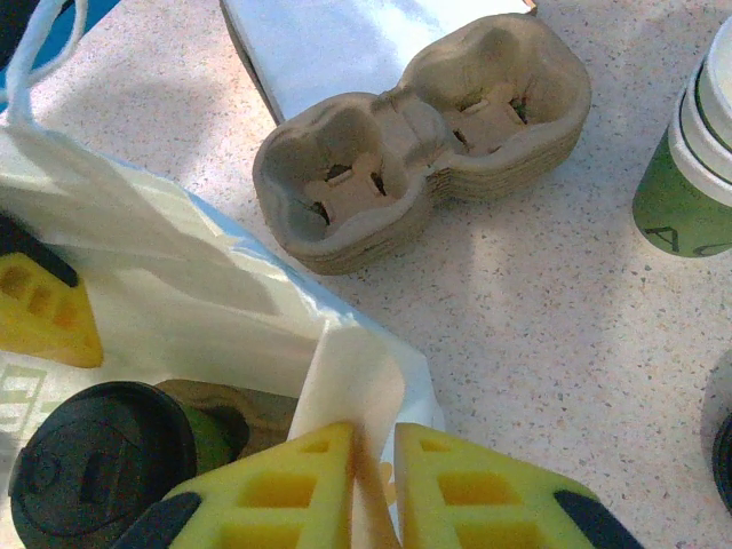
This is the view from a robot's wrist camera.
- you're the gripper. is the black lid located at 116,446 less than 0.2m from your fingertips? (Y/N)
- Y.
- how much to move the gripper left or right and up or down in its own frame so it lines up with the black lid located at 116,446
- Left by 0.117m, down by 0.087m.
